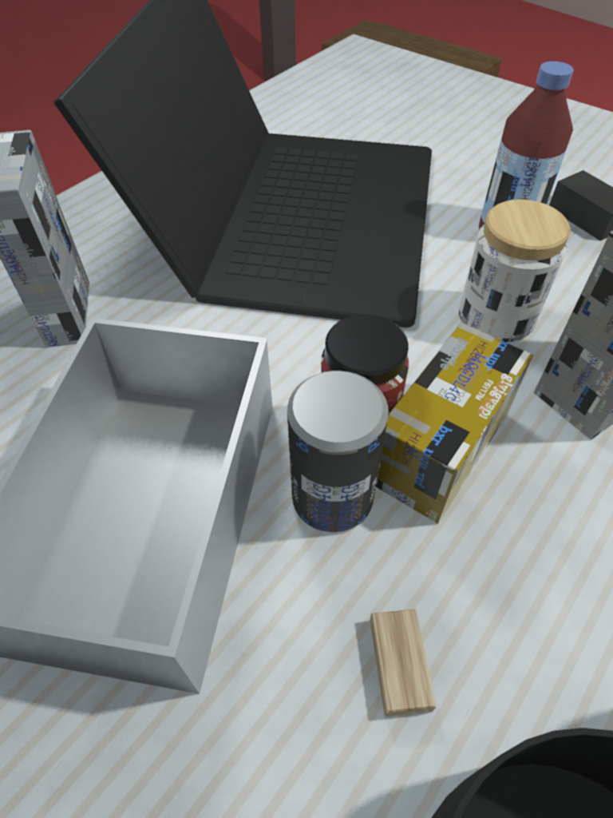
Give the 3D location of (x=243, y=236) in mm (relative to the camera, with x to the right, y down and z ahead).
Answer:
(-71, -196, 665)

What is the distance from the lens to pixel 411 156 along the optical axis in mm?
769

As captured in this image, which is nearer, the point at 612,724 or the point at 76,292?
the point at 612,724

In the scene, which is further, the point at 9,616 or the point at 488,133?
the point at 488,133

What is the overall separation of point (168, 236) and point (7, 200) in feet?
0.50

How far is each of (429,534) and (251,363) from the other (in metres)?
0.20

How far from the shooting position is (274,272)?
62.6cm

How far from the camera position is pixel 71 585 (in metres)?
0.43

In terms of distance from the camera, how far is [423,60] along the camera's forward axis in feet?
3.20

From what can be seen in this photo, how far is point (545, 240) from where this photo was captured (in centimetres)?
49.1

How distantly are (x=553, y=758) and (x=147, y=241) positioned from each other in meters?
0.62

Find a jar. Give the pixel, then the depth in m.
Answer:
(513, 268), 0.503 m

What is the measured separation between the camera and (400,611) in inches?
15.79

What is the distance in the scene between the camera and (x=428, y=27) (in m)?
3.08

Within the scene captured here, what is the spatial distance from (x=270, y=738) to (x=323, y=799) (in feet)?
0.15

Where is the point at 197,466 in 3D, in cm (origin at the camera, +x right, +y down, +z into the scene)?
(-9.1, 4.8, 49.0)

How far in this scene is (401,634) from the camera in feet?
1.28

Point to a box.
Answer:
[448,419]

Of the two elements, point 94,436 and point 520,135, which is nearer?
point 94,436
